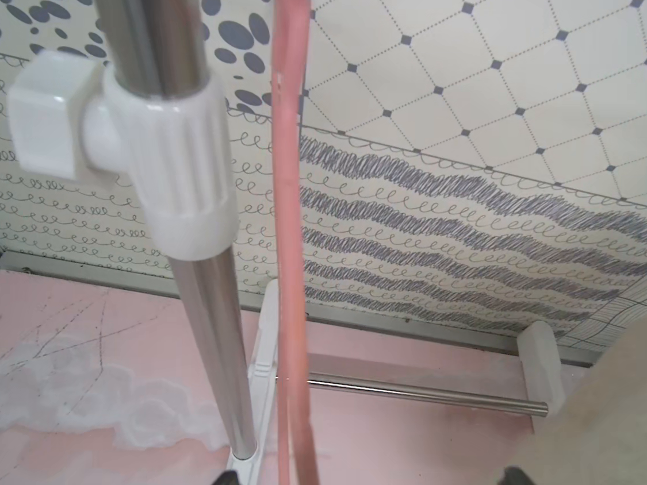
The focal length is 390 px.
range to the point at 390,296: 52.1 centimeters.
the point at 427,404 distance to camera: 47.0 centimeters.
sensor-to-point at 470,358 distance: 51.4 centimeters.
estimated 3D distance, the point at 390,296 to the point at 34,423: 41.2 centimeters.
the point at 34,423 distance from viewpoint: 42.9 centimeters.
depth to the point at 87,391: 45.2 centimeters.
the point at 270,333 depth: 46.4 centimeters.
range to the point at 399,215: 40.3 centimeters.
